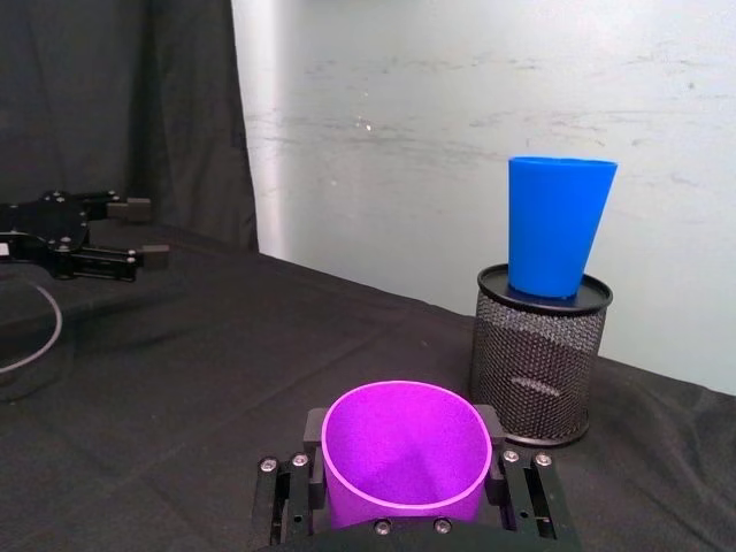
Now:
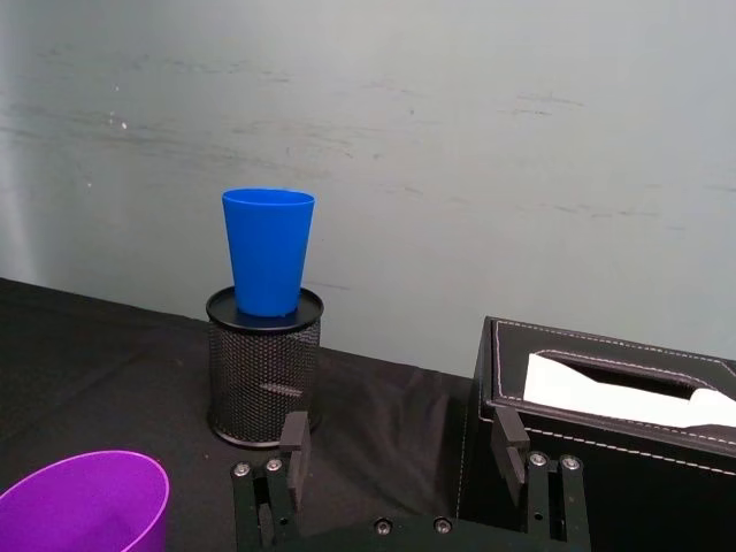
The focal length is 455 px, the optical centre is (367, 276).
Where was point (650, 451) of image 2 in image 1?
out of view
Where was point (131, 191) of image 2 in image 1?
[369, 188]
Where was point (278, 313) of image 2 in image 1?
[558, 294]
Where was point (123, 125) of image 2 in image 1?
[368, 127]
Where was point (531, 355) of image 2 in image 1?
out of view
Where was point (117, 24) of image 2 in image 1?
[371, 35]
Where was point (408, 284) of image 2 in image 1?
[667, 294]
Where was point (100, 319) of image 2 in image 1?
[350, 296]
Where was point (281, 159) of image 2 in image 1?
[520, 151]
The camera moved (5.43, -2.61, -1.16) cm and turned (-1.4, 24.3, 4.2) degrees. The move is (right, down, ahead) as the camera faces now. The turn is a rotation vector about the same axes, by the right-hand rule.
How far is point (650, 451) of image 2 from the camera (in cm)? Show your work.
In image 1: out of view, so can't triangulate
Depth by eye ~ 22.4 cm
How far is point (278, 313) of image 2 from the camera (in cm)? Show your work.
In image 1: (558, 294)
Lens distortion: small
Without the rotation = (558, 294) rotated by (1.4, -24.3, -4.2) degrees = (355, 276)
Shift in x = 355 - 278 = 77 px
Pixels from centre = 355 - 367 = -12 px
Depth = (focal length * move right - pixels from centre * move ahead) / shift = (455 * 5.43 - (-12) * (-1.16)) / 77 = (2470.65 - 13.92) / 77 = 2456.73 / 77 = 31.9 cm
